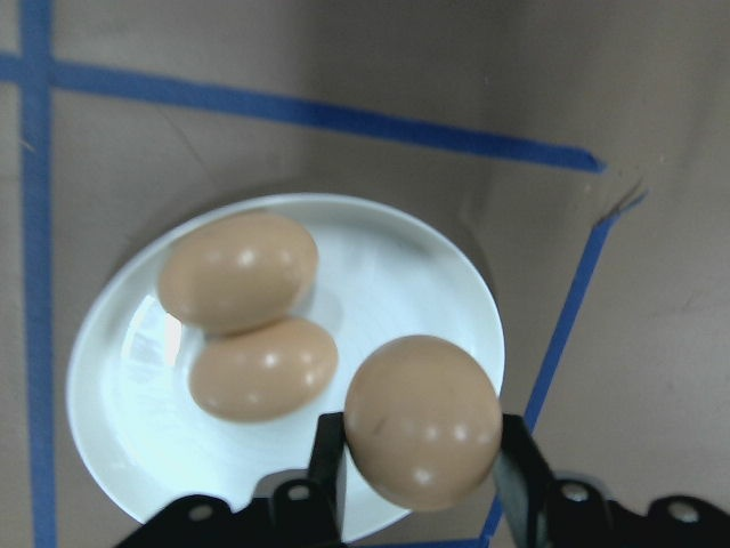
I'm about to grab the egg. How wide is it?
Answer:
38 millimeters
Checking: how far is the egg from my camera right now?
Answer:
116 millimeters
